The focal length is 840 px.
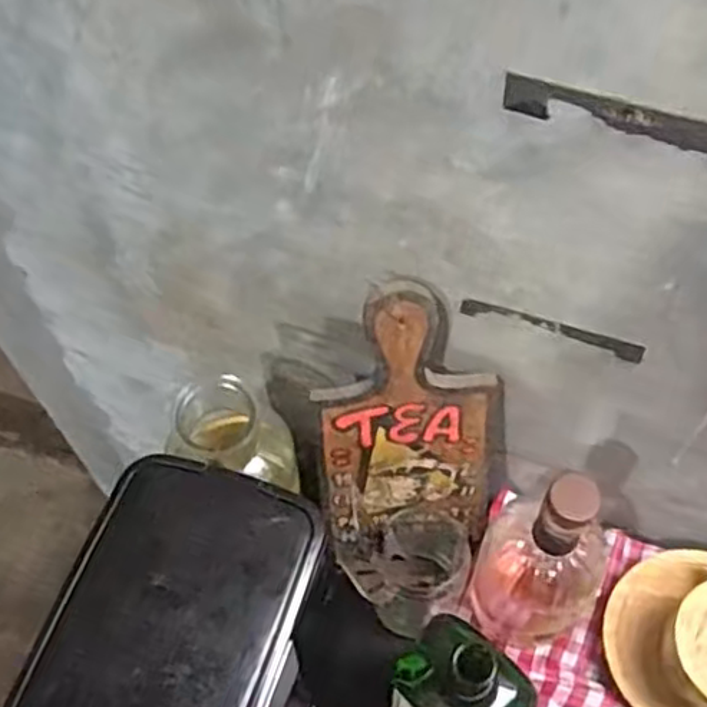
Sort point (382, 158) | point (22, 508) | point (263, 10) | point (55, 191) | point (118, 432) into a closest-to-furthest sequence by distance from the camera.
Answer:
1. point (263, 10)
2. point (382, 158)
3. point (55, 191)
4. point (118, 432)
5. point (22, 508)

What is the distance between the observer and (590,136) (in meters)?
0.43

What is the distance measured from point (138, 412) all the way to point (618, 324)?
23.67 inches

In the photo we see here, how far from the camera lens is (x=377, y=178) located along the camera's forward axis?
51.0cm

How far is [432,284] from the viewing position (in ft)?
1.86

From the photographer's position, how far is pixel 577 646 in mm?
705

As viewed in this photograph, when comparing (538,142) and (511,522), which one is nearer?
(538,142)

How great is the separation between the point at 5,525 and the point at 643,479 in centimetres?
130.0

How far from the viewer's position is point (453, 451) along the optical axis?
26.43 inches

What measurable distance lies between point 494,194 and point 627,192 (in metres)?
0.07

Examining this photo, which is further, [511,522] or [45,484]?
[45,484]

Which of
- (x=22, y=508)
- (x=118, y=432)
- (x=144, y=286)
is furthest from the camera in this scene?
(x=22, y=508)

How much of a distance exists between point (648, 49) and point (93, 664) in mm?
423

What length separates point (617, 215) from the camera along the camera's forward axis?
0.46 metres

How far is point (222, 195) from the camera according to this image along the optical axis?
0.57 metres

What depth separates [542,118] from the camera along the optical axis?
429mm

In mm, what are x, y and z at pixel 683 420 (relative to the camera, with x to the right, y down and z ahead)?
(238, 49, 601)

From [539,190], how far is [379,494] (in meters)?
0.32

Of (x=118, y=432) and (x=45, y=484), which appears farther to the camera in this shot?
(x=45, y=484)

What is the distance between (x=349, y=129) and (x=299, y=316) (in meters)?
0.21

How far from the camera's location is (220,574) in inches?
19.18

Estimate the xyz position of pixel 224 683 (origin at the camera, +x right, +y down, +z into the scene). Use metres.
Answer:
(-0.071, 0.182, 0.458)

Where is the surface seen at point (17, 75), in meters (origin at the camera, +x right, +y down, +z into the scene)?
(-0.214, -0.177, 0.549)
